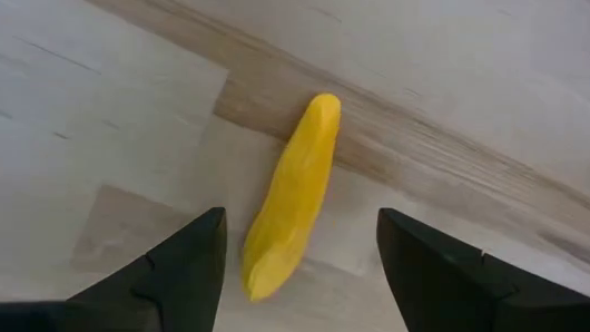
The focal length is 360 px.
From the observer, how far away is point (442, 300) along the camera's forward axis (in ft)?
0.252

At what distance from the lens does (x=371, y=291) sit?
0.427ft

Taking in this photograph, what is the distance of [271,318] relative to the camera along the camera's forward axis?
125 millimetres

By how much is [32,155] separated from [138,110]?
0.032m

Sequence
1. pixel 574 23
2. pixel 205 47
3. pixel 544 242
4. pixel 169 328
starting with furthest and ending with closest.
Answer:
pixel 544 242 > pixel 574 23 > pixel 205 47 > pixel 169 328

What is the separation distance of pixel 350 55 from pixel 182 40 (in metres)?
0.048

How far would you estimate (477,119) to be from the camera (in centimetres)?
12.0

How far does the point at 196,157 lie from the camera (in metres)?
0.105

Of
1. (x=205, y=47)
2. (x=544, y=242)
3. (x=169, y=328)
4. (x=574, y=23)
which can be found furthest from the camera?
(x=544, y=242)

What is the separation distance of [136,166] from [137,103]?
0.060 feet

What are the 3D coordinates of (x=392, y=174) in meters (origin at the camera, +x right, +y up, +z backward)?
(0.031, -0.003, -0.119)

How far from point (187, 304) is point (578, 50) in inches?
5.51

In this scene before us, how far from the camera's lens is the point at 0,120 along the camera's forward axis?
0.093 m

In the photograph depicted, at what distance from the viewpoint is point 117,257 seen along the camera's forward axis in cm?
10.9

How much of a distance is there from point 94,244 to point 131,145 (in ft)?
0.109

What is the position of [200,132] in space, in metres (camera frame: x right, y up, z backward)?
(-0.027, 0.010, -0.104)

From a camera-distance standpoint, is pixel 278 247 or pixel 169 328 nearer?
pixel 169 328

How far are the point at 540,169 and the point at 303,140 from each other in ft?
0.291

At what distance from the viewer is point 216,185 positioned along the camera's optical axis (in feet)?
0.357

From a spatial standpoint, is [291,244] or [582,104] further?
[582,104]

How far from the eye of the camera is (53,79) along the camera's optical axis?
0.304 feet

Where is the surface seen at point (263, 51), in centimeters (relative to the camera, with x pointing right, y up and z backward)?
(-0.9, 3.2, -10.1)
